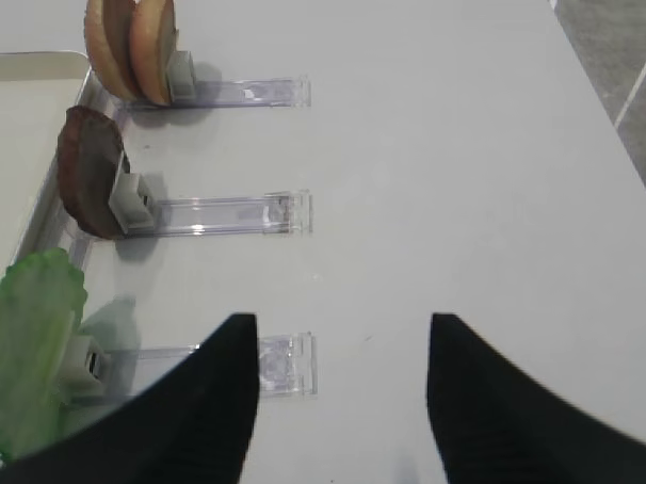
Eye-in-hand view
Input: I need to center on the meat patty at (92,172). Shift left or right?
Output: left
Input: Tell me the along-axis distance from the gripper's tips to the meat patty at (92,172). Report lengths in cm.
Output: 23.1 cm
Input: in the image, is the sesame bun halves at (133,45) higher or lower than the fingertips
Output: higher
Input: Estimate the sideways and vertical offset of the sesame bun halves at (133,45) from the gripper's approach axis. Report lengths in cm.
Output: left: 16.4 cm and up: 5.8 cm
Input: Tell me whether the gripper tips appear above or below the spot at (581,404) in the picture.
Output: above
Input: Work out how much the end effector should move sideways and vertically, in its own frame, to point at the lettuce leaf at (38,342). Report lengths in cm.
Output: left: 15.8 cm and down: 8.3 cm
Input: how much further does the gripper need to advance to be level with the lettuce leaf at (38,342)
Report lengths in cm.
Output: 13.2 cm
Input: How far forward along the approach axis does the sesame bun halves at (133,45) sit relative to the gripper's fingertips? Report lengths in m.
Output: 0.339 m
